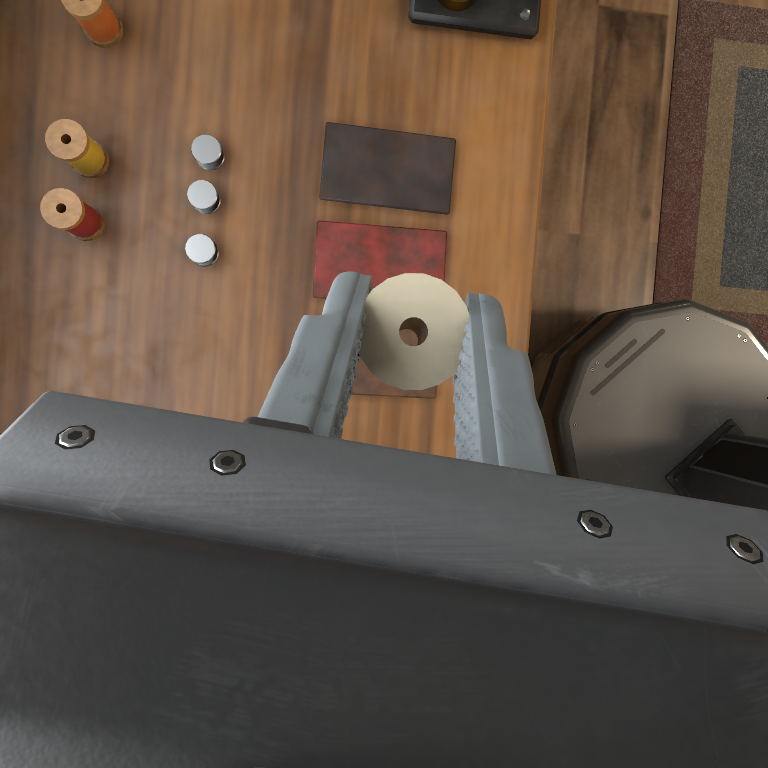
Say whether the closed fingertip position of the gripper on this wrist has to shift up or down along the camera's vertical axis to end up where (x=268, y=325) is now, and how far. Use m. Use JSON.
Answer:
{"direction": "up", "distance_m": 0.031}

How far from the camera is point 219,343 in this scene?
479 millimetres

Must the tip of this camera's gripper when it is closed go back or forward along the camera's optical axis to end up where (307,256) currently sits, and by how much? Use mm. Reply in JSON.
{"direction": "forward", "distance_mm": 322}

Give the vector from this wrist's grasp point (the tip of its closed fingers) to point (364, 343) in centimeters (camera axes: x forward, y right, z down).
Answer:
(-1.7, -1.4, 1.1)

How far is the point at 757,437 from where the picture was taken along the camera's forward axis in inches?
38.99

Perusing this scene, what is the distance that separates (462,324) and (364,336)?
1.06 inches

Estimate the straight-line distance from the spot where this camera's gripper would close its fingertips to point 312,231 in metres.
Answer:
0.351

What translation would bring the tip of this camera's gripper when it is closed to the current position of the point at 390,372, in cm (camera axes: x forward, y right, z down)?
(-1.7, -0.7, 1.9)

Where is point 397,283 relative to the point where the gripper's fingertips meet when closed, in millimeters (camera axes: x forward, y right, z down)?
(-17, -5, -6)

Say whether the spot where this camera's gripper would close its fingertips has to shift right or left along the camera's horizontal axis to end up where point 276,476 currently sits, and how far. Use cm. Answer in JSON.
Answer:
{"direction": "left", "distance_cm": 2.3}

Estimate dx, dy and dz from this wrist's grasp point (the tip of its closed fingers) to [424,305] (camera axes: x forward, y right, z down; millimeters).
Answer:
(-17, 2, 0)

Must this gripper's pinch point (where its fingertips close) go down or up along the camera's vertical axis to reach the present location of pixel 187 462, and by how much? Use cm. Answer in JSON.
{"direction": "down", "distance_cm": 3.2}

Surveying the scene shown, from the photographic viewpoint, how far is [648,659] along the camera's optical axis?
5.7cm

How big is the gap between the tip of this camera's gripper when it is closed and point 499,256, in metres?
0.365

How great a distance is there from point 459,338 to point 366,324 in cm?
2.6

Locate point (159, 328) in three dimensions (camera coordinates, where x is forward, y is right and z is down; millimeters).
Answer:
(475, -200, -49)

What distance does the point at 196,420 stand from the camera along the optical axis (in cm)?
7.8

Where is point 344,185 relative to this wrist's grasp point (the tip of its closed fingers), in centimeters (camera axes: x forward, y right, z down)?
(32.0, -4.5, -15.8)

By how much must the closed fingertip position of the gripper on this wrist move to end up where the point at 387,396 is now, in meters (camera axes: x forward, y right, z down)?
(0.331, -0.006, 0.033)

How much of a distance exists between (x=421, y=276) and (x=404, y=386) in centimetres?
3.0
